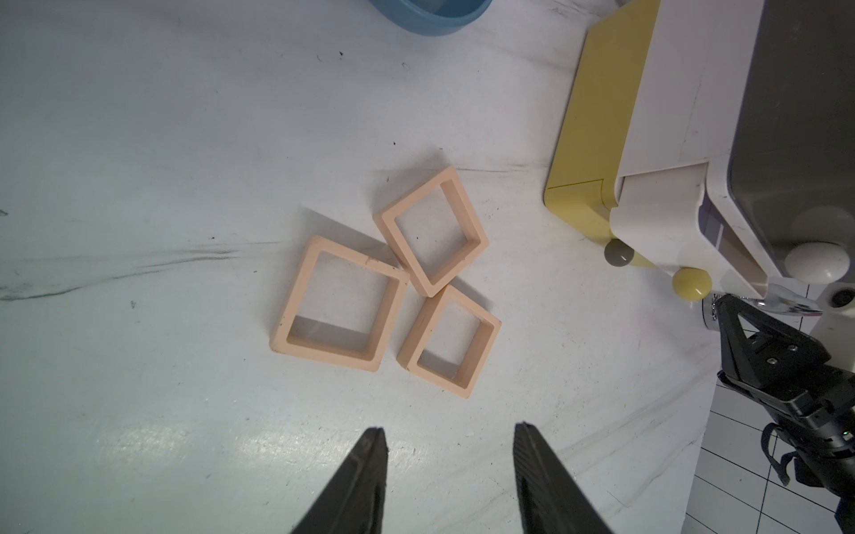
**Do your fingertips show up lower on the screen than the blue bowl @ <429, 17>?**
yes

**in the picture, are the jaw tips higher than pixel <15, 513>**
yes

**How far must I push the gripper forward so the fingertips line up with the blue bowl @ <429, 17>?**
6.2 inches

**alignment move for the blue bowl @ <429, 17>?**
0.3 inches left, 5.2 inches up

